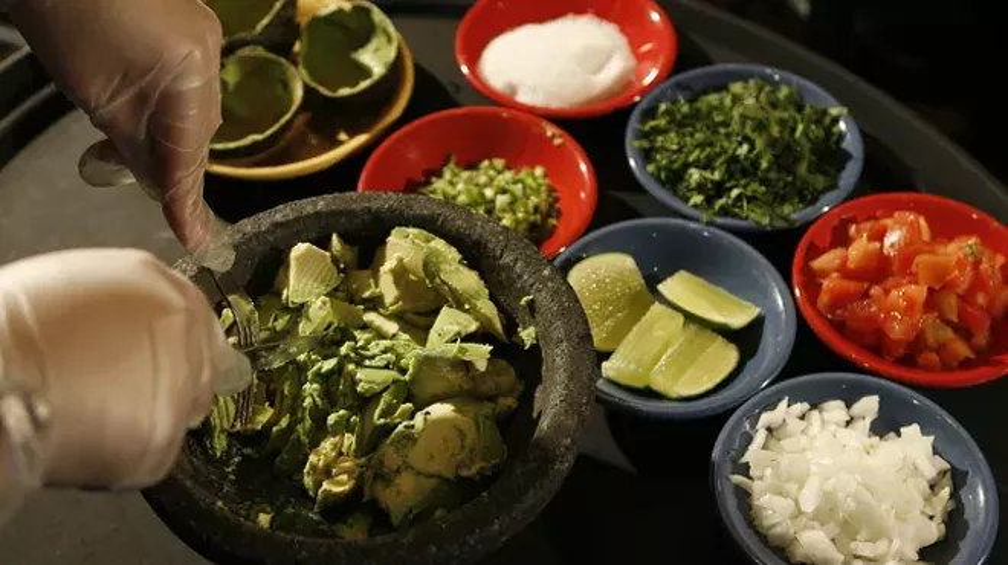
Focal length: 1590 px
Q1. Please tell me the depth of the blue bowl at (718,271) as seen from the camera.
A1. 79.2 centimetres

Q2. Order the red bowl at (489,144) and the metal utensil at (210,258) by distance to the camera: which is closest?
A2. the metal utensil

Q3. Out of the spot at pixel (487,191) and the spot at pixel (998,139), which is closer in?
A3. the spot at pixel (487,191)

